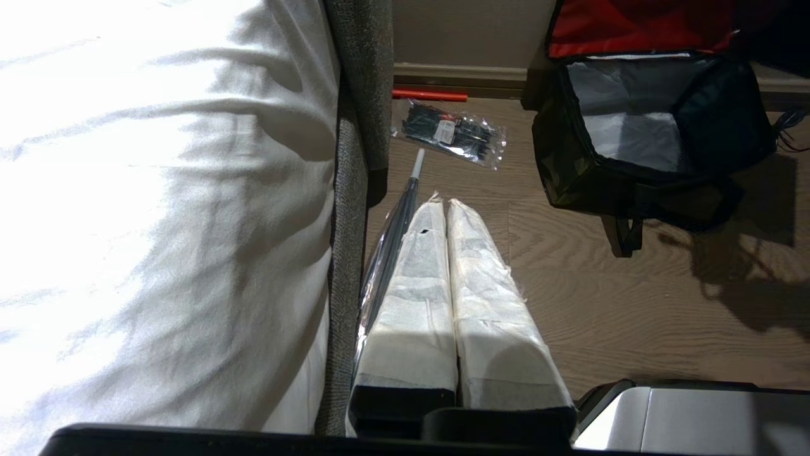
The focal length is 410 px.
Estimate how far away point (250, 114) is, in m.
0.234
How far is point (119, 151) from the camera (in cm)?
18.8
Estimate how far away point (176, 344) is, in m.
0.184
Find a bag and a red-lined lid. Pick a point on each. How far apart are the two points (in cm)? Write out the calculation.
Bag: pixel (650, 125), depth ~ 74.0 cm
Red-lined lid: pixel (597, 26), depth ~ 64.7 cm
Offset across the image ~ 19.8 cm
Depth offset = 74.0 - 64.7 = 9.3 cm
Distance = sqrt(offset across the image**2 + depth offset**2) = sqrt(19.8**2 + 9.3**2) = 21.9 cm
